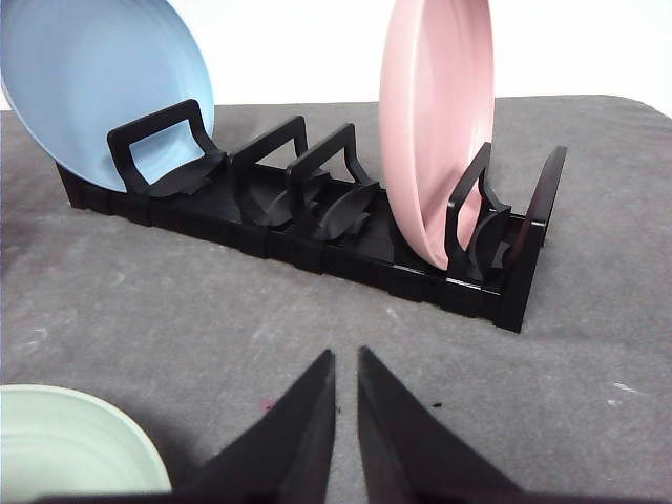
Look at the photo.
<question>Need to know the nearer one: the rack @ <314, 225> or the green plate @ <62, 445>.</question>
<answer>The green plate</answer>
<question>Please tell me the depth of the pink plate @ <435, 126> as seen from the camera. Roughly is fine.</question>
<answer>348 millimeters</answer>
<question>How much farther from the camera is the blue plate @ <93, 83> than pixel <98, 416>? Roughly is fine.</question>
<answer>190 millimeters</answer>
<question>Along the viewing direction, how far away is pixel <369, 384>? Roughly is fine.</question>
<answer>101 millimeters</answer>
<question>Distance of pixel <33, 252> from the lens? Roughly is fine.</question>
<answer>375 millimeters</answer>
